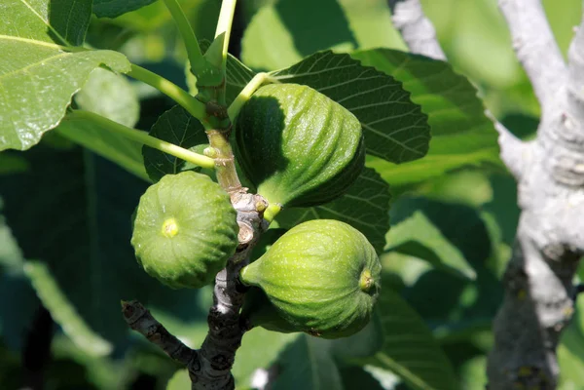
gripper aperture needed for the round green fig at <317, 280>? Give it in cm. Format: JSON
Answer: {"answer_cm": 3.9}
Give me the width of the leaf petiole at <144, 137>, please. Give it in cm. Format: JSON
Answer: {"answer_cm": 0.4}
Based on this photo, what's the distance between the round green fig at <317, 280> and the leaf petiole at <144, 137>? Give it in cm. Format: JSON
Answer: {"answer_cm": 7.6}
